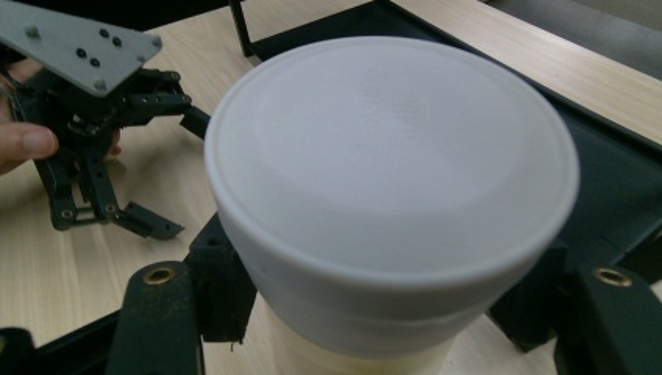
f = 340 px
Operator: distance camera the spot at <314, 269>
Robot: The camera is 4.6 centimeters from the spot at <314, 269>.
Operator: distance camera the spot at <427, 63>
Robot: The camera is 7.3 centimeters from the spot at <427, 63>.
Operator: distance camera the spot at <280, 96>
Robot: The camera is 6.6 centimeters from the spot at <280, 96>.
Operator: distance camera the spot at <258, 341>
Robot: The camera is 19.8 centimeters from the spot at <258, 341>.
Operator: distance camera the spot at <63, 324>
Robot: The camera is 21.2 centimeters from the spot at <63, 324>.
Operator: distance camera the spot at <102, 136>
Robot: The camera is 22.1 centimeters from the spot at <102, 136>.
